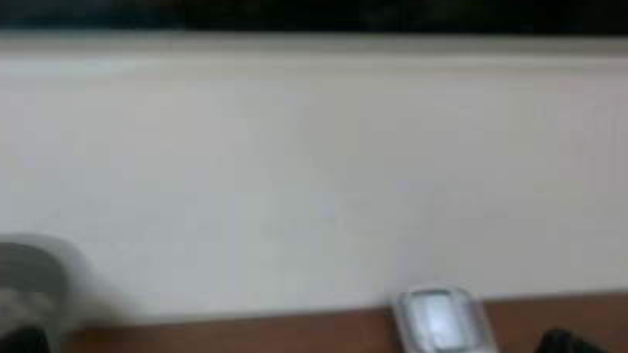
Checking: how far is the spot at pixel (25, 131) from my camera right now?
1: 21 inches 2: 34 inches
Answer:
1
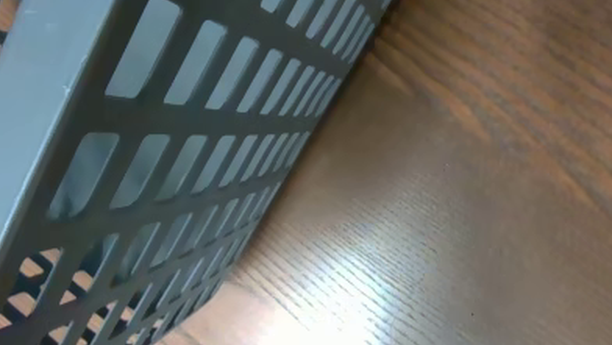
Checking: how far is the spot at pixel (344, 288) from my camera right now?
1: 27 inches 2: 14 inches 3: 51 inches 4: 7 inches
Answer:
2
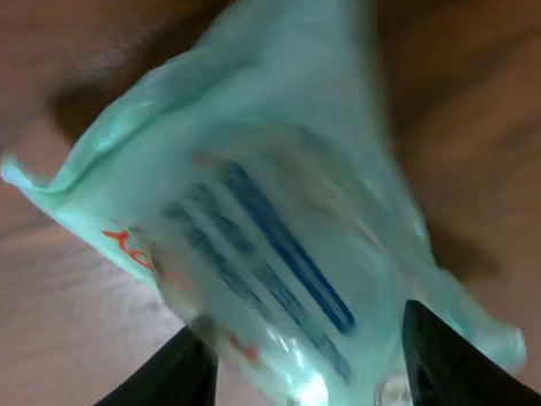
Checking: how far is the spot at pixel (241, 194) from my camera right now?
1: 3 inches 2: 13 inches 3: 7 inches
Answer:
1
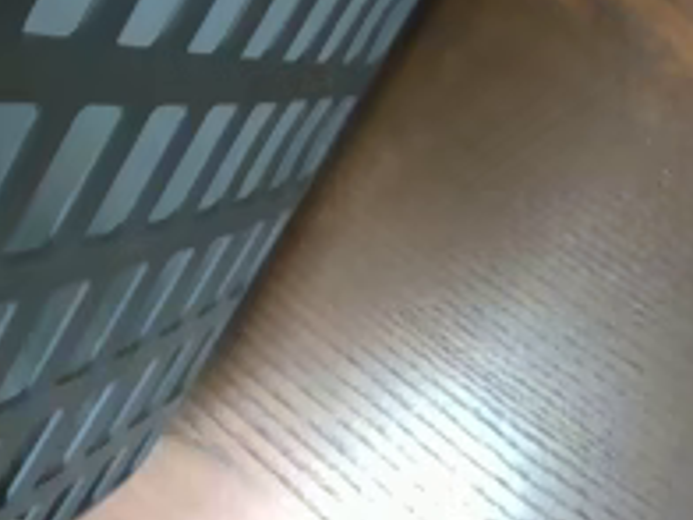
Checking: how far is the spot at pixel (206, 337) from my camera right now?
1: 14 inches 2: 26 inches
Answer:
1
